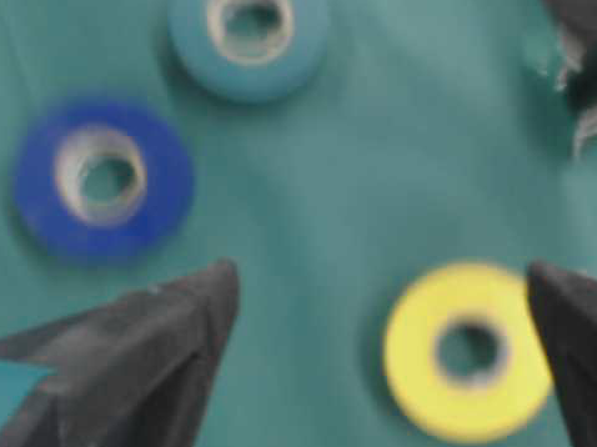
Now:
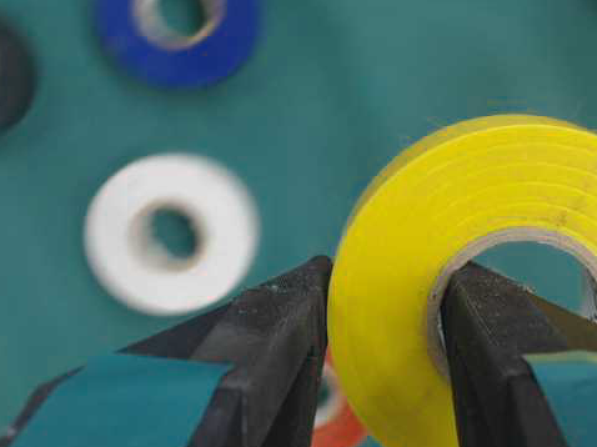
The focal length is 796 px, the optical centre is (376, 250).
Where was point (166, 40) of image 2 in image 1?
[93, 214]
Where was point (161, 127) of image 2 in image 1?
[89, 308]
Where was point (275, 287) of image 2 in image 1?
on the gripper
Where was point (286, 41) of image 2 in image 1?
[222, 208]
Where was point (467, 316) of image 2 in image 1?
on the gripper
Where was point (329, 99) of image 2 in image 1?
[270, 265]
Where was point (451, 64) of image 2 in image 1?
[398, 221]
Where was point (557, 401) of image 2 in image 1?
on the gripper
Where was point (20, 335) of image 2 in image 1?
out of view
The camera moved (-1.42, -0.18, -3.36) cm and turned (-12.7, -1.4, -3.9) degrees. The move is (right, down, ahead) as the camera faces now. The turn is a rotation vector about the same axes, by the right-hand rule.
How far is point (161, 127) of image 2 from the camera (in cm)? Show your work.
Same point in image 1: (89, 308)
Lens distortion: small
Corrected for the turn = (89, 308) rotated by (12.7, 1.4, 3.9) degrees = (111, 112)
Disparity in x = 111 - 161 = -50 px
Pixels from centre = 111 - 376 = -265 px
Depth = (focal length × move right - pixels from centre × move ahead) / disparity = (796 × (-1.42) - (-265) × (-3.36)) / (-50) = (-1130.32 - 890.4) / (-50) = -2020.72 / (-50) = 40.4 cm
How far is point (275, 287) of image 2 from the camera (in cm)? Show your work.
Same point in image 1: it moves with the camera, so can't triangulate
Depth ≈ 13.7 cm
